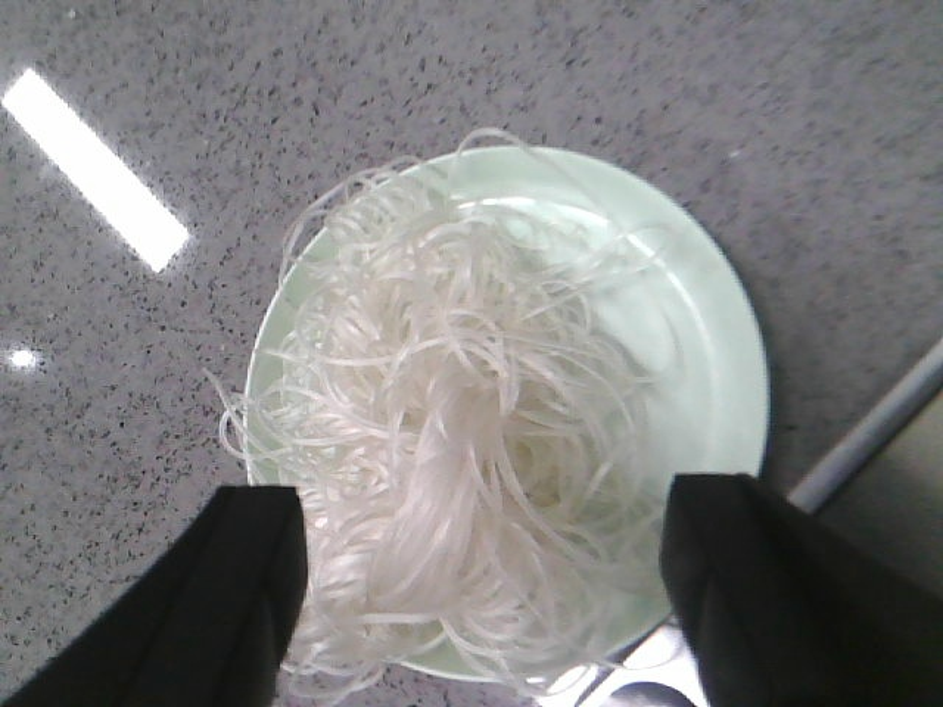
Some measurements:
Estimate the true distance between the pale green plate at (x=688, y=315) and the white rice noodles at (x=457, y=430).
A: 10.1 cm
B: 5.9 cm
A
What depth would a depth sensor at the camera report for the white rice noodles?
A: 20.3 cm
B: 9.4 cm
A
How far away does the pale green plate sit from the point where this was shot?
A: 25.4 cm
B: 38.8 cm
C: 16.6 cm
A
